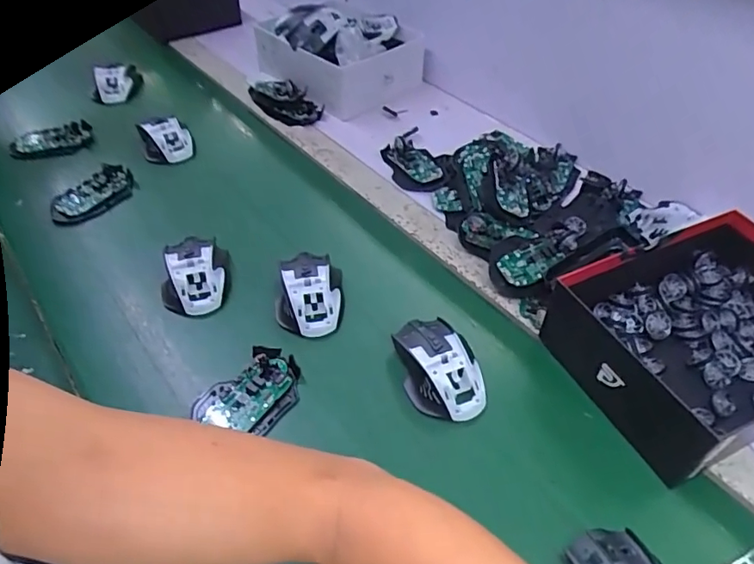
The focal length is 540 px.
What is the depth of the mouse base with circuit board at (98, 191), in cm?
72.0
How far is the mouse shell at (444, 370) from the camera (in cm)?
52.5
